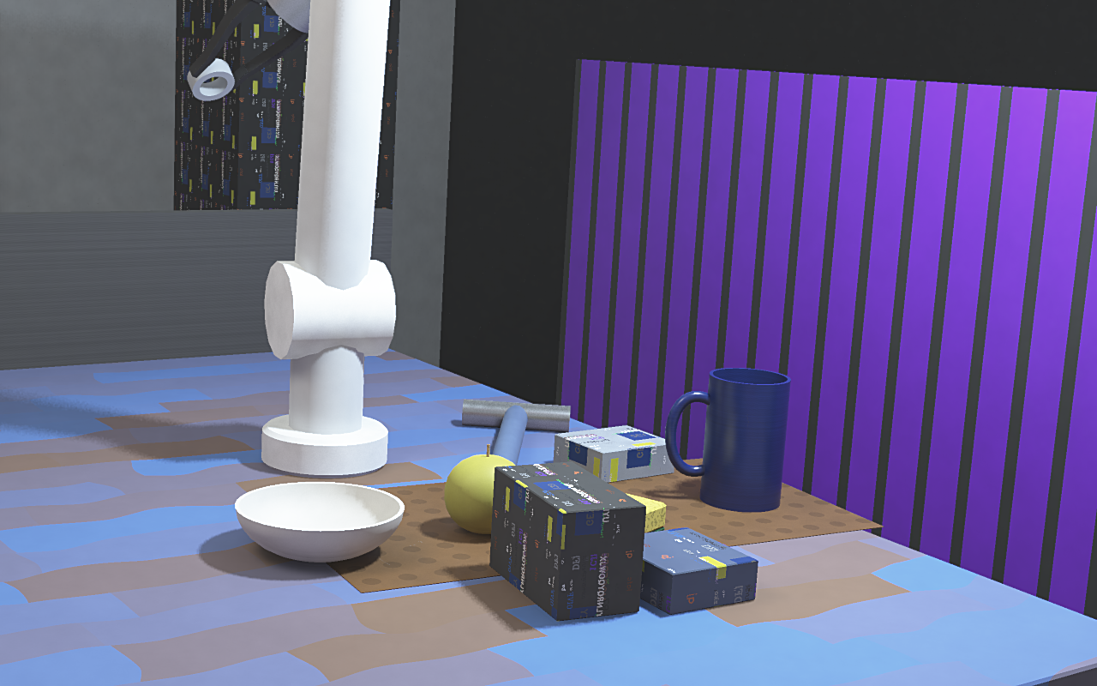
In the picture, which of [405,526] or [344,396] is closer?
[405,526]

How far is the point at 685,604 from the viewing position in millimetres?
1099

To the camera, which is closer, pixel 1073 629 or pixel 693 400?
pixel 1073 629

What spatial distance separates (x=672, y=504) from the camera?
136.4 cm

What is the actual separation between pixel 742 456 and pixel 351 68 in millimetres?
471

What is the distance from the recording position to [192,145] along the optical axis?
102.76 inches

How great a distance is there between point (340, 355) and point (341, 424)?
63mm

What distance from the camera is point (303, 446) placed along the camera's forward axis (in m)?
1.38

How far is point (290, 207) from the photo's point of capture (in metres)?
2.53

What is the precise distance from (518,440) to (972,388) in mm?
481

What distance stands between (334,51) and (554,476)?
0.43 m

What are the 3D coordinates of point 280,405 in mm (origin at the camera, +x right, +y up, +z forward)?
(-284, -66, 1649)

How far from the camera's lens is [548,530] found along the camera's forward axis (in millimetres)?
1075

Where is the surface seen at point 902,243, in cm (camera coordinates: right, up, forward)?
(37.9, 10.7, 166.1)

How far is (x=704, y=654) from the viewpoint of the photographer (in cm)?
102.5

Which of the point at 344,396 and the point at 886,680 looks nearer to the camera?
the point at 886,680

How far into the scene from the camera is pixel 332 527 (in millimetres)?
1223
